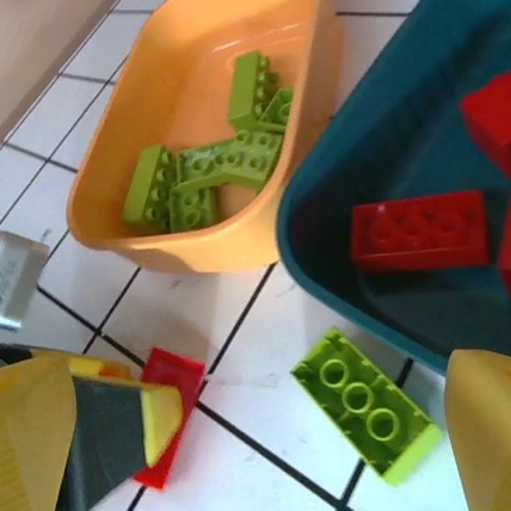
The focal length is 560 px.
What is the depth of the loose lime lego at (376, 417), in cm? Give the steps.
Physical span ≈ 6.6 cm
Edges: (311, 352), (421, 462)
Span in the image = √((421 − 311)² + (462 − 352)²) = 156 px
Distance from the camera = focal length × physical span ÷ span in the image = 560 × 6.6 ÷ 156 = 23.7 cm
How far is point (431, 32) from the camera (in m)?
0.309
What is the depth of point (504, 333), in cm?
24.7
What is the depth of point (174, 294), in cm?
36.1
